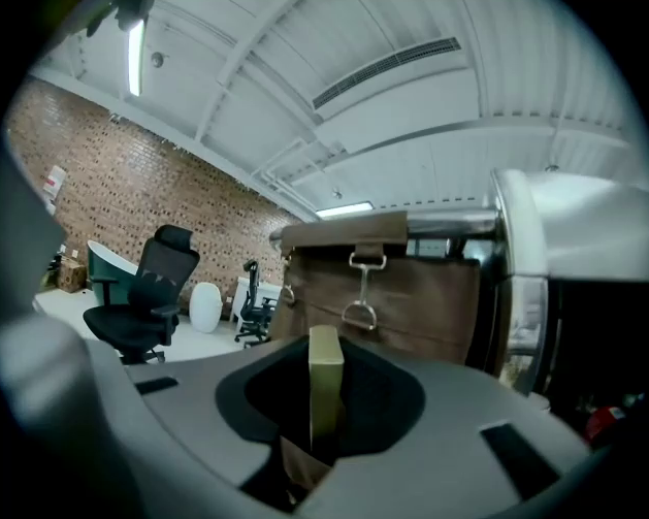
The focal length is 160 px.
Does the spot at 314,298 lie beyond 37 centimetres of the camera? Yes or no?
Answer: No.
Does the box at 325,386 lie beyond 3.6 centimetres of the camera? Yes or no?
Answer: Yes.
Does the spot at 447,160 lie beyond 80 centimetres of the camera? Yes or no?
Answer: Yes.
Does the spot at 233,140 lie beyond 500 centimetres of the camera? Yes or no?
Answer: No.
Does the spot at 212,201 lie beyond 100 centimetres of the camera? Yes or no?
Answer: Yes.
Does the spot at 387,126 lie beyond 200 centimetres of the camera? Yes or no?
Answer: No.
